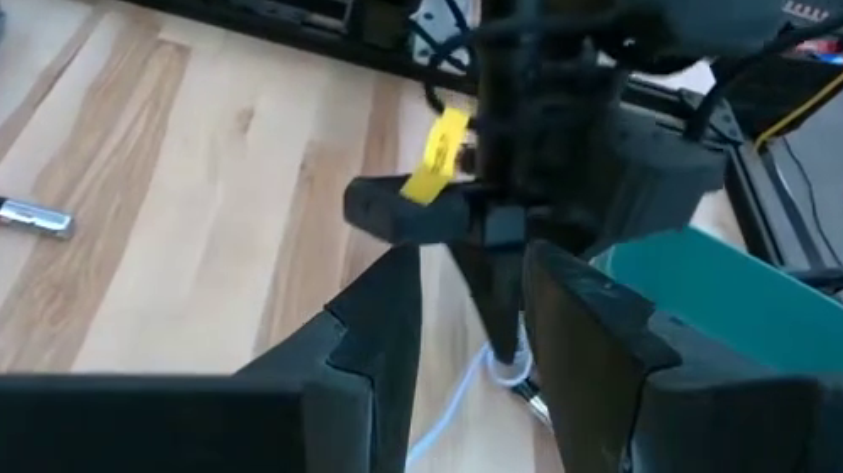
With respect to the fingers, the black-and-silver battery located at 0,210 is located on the left.
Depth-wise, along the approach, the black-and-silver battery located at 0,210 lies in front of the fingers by 18.8 centimetres.
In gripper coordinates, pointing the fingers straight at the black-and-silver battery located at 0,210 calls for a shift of 25.3 centimetres left and 7.6 centimetres down.
